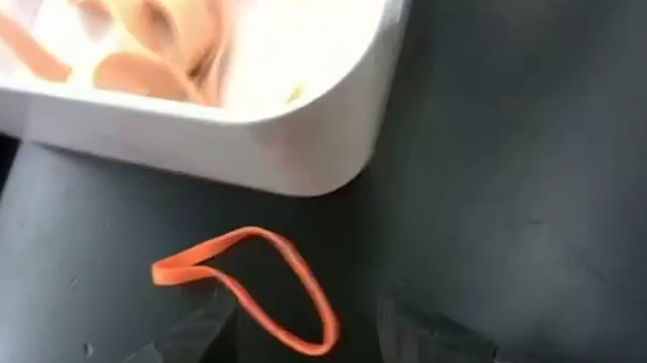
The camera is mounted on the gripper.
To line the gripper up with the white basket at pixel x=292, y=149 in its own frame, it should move 5mm left and 39mm up.
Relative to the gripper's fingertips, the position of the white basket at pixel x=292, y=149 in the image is higher.
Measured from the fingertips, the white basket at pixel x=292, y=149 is 40mm away.
